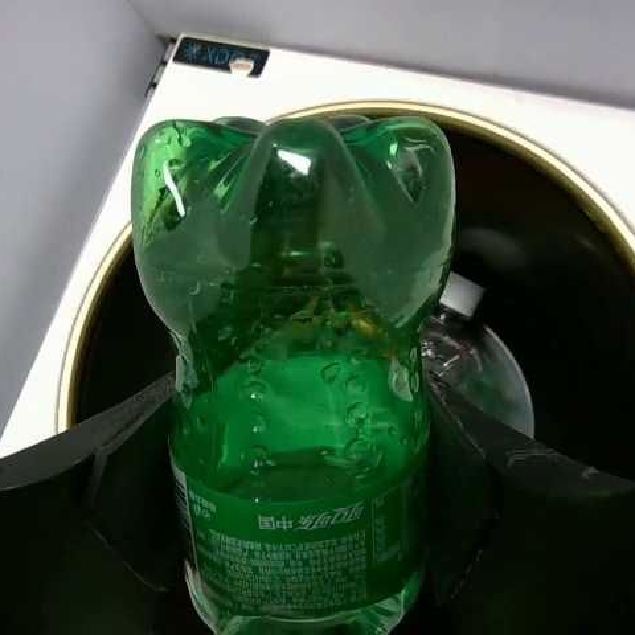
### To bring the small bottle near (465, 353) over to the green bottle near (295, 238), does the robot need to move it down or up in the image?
up

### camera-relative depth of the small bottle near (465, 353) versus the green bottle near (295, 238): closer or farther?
farther

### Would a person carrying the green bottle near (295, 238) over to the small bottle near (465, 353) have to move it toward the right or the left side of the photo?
right

